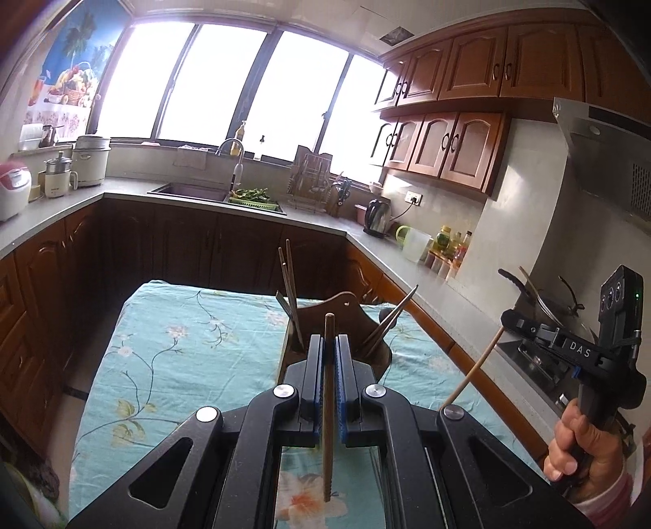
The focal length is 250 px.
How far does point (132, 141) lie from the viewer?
1.307 m

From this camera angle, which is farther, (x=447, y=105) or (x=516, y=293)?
(x=447, y=105)

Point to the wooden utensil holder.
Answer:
[338,309]

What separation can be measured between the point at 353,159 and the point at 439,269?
4.575 feet

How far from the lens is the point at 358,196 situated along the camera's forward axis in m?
1.969

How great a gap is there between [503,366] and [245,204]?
4.559 ft

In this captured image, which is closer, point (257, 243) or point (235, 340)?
point (235, 340)

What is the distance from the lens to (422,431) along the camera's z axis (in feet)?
0.209

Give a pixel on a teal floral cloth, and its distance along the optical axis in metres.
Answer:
(183, 358), 0.375 metres

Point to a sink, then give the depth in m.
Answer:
(195, 191), 1.451 m

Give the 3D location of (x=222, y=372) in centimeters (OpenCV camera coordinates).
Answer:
(-17.7, 15.9, 38.5)

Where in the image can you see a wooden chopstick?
(328,448)

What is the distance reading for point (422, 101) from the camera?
1.150 m

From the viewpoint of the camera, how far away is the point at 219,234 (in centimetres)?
121.8

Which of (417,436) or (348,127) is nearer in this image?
(417,436)

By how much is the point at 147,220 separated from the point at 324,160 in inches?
47.39

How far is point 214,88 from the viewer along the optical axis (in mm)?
1409

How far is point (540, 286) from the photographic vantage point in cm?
76.9

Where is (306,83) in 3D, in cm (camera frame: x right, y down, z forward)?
(-16.2, -162.3, 163.2)

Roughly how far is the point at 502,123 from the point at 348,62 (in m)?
1.571

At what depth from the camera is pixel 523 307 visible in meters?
0.779
